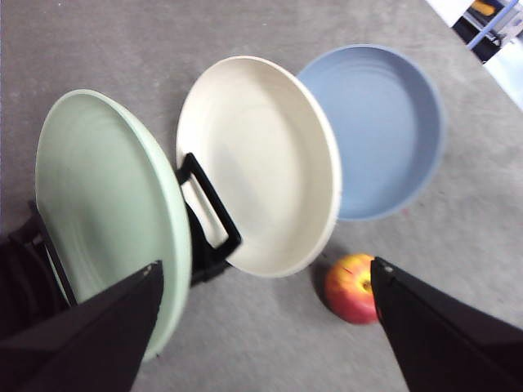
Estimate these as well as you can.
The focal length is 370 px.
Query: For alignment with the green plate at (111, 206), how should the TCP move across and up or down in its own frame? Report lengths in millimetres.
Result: left: 117 millimetres / down: 33 millimetres
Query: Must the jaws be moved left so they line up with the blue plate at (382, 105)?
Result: no
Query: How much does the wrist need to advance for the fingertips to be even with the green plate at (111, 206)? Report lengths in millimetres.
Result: roughly 145 millimetres
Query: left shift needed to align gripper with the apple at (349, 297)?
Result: no
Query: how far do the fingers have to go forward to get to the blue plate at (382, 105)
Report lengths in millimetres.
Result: roughly 328 millimetres
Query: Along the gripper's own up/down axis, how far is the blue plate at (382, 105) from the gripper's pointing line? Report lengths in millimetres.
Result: up: 19 millimetres
